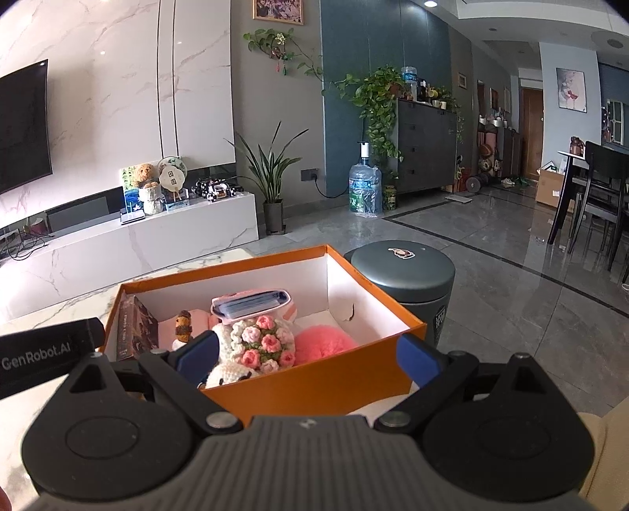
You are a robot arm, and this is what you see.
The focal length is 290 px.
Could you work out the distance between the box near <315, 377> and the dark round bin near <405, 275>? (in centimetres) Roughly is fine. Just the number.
41
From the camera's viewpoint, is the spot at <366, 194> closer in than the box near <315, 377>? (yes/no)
No
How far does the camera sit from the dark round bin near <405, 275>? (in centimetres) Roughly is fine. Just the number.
56
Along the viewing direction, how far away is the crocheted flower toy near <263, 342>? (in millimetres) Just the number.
248
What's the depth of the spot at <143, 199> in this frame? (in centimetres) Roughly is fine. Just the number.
145
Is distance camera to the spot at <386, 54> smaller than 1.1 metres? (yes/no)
No
